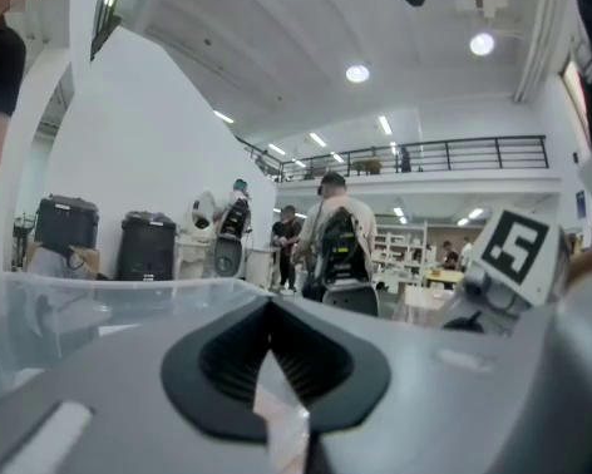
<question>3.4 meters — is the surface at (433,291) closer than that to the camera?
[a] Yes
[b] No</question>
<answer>a</answer>
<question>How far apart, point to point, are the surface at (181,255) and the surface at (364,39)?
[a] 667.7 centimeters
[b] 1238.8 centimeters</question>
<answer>a</answer>
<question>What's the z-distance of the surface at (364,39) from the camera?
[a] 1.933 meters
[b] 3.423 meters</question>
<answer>b</answer>
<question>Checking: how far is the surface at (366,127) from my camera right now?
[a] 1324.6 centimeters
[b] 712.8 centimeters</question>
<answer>b</answer>
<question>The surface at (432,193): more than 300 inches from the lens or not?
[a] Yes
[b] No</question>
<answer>b</answer>
